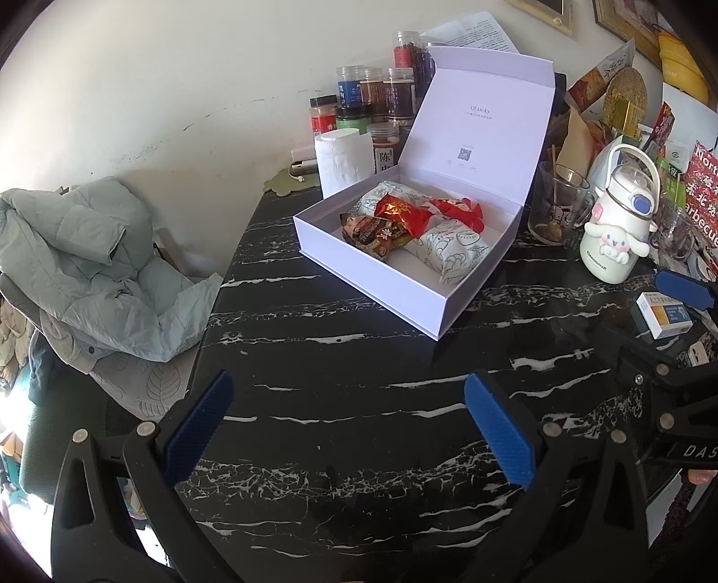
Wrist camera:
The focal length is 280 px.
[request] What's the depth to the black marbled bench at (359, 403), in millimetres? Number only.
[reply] 223
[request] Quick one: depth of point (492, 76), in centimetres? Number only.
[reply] 31.9
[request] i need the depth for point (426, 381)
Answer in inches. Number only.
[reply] 9.1
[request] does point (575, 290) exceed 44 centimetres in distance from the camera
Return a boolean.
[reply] false
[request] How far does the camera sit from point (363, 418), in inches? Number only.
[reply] 8.4
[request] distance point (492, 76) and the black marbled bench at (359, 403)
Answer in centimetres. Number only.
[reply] 52.4
